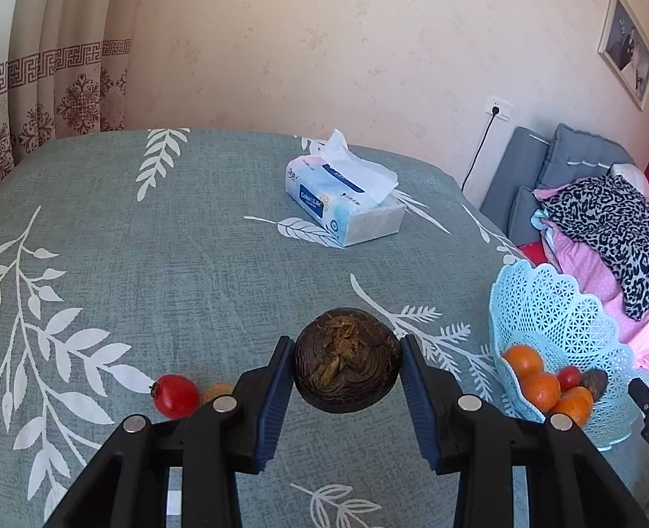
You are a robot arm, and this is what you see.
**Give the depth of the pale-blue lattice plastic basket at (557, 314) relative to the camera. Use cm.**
About 28.8 cm.

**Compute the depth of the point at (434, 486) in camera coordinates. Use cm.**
About 15.9 cm.

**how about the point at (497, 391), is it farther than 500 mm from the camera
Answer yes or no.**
No.

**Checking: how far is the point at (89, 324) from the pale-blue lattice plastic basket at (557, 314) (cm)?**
About 46.0 cm.

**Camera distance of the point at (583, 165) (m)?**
About 1.199 m.

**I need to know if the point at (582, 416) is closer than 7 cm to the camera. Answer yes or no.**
No.

